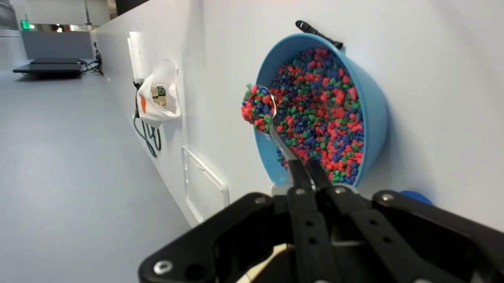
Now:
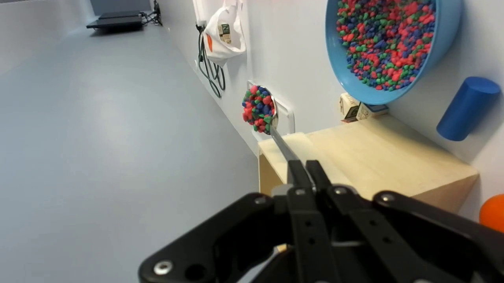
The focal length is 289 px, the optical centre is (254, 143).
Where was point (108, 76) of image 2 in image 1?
[28, 128]
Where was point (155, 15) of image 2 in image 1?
[96, 64]
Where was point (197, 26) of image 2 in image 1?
[135, 83]
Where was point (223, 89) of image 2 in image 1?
[158, 149]
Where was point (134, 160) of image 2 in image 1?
[39, 234]
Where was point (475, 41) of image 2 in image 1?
[404, 153]
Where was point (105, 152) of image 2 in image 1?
[2, 225]
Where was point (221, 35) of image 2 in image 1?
[156, 97]
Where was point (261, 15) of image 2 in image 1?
[196, 84]
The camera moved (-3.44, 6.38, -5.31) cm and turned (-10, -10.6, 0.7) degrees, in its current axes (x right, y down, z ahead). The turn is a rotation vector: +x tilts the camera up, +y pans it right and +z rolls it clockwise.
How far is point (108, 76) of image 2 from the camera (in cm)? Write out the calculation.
Same point in image 1: (28, 128)
Lens distortion: small
Without the rotation = (28, 128) rotated by (10, 10.6, -0.7) degrees = (100, 83)
Shift in x = 100 - 108 = -8 px, too small to triangulate
Estimated depth ~ 228.1 cm
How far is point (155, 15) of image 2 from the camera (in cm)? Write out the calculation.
Same point in image 1: (96, 64)
Lens distortion: small
Without the rotation = (96, 64) rotated by (10, 10.6, -0.7) degrees = (151, 17)
Shift in x = 151 - 155 = -4 px, too small to triangulate
Estimated depth ~ 491.7 cm
